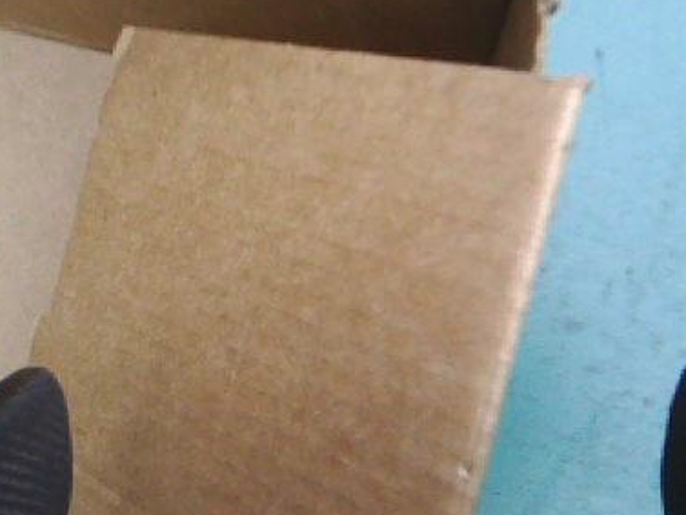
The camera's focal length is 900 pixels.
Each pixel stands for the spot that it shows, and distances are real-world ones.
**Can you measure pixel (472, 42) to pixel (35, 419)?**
About 10.2 centimeters.

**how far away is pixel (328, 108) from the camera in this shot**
About 13.1 centimeters.

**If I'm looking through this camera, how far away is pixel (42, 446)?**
About 11.4 centimeters.

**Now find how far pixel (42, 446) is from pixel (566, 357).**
About 15.1 centimeters.

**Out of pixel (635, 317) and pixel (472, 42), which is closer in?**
Pixel (472, 42).

